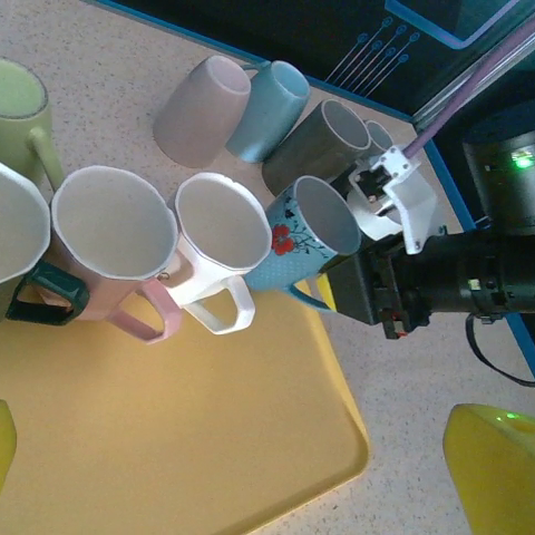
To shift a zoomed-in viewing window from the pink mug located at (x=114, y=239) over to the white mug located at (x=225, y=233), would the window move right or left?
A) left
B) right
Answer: B
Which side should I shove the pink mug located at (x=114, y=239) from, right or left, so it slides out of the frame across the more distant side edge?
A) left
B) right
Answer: A
